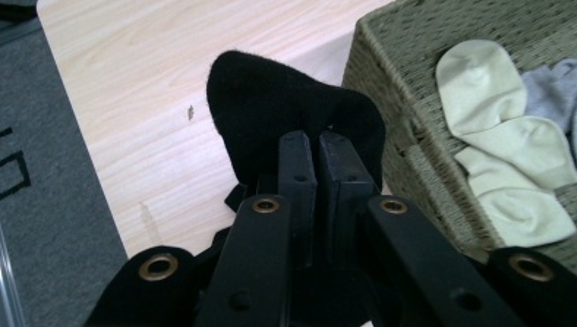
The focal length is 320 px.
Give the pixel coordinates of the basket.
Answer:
(390, 78)

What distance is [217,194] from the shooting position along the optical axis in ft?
1.04

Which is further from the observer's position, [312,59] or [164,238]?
[312,59]

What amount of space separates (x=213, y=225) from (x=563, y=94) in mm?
349

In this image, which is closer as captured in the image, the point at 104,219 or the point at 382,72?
the point at 382,72

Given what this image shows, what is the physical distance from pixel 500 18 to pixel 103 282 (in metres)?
1.10

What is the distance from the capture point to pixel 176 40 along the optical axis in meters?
0.35

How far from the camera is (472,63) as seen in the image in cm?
31.8

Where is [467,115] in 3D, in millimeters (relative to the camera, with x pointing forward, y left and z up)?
(311, -177, 48)

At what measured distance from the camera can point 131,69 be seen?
345 millimetres

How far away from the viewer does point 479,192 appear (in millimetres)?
299

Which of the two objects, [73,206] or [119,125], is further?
[73,206]

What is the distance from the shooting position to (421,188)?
9.83 inches

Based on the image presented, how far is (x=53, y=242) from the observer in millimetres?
960

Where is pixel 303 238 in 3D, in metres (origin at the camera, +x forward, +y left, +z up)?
(0.089, -0.004, -0.021)

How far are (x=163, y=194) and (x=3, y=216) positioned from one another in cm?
101.9

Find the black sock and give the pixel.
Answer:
(273, 106)

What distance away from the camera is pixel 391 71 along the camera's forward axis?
209 mm

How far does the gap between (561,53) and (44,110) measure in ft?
4.28
